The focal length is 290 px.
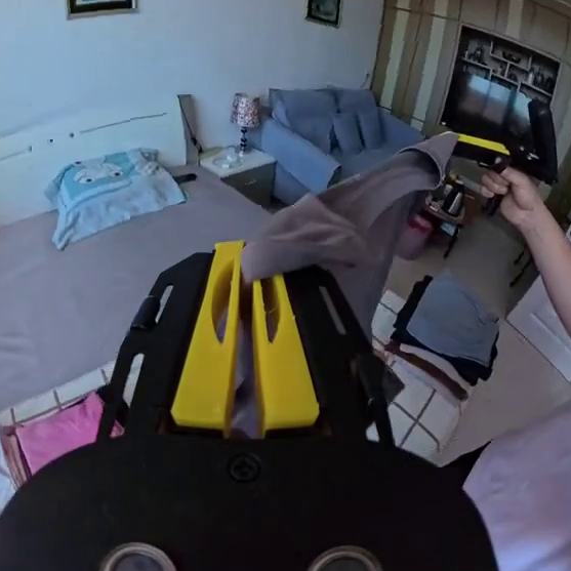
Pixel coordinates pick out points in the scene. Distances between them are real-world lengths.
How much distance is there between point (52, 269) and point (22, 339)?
620 mm

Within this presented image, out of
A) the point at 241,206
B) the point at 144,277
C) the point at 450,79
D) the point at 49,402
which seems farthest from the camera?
the point at 450,79

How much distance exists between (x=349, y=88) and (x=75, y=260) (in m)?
5.304

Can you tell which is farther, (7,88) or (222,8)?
(222,8)

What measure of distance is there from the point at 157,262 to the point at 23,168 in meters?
1.693

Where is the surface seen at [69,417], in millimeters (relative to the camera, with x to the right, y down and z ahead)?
(-871, 597, 924)

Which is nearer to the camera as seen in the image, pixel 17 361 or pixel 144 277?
pixel 17 361

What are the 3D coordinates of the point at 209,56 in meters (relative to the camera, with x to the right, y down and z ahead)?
(-0.765, -2.552, 2.483)

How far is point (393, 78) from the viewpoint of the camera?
469.3 centimetres

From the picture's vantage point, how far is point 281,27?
9.337 feet

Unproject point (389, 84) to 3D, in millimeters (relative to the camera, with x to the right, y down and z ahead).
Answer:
(2303, -3957, 4818)

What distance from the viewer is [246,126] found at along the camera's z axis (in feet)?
10.481

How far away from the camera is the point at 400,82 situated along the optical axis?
466.2cm

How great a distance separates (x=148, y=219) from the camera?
7.023 feet

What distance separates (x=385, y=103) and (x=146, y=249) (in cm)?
569.5

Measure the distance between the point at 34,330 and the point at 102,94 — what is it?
221.6 centimetres

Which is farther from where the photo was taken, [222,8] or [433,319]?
[222,8]

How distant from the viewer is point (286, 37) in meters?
3.006

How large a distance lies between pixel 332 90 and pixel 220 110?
2174mm

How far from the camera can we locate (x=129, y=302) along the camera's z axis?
5.169ft

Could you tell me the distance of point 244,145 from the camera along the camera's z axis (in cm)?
346.9

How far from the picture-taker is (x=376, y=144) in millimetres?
4701

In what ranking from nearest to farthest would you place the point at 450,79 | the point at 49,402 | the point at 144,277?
the point at 49,402
the point at 144,277
the point at 450,79
